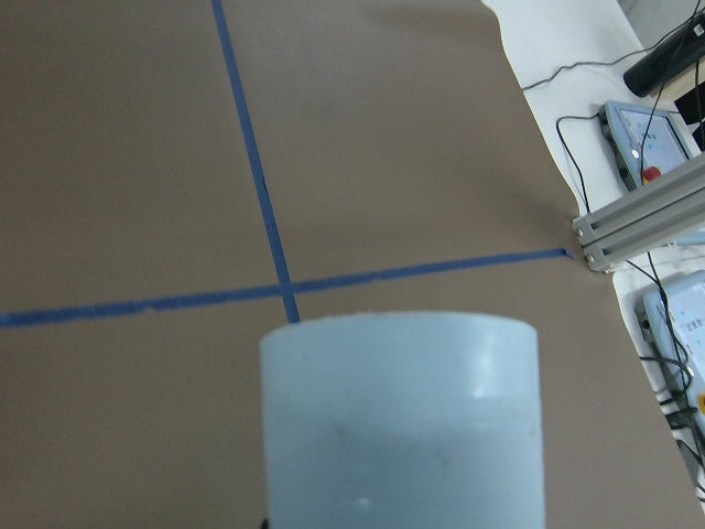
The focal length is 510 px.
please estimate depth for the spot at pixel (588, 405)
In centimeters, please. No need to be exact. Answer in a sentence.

Relative to the camera, the spot at pixel (588, 405) sits at a depth of 51 cm.

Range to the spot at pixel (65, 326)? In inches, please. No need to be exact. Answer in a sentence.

Looking through the camera, the spot at pixel (65, 326) is about 13 in away.

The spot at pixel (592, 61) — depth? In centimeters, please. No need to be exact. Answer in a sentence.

The spot at pixel (592, 61) appears at a camera distance of 105 cm.

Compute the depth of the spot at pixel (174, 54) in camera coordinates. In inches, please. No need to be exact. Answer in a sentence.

The range from the camera to the spot at pixel (174, 54) is 17 in.

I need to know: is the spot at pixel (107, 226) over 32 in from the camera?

No

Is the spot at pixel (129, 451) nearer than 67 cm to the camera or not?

Yes

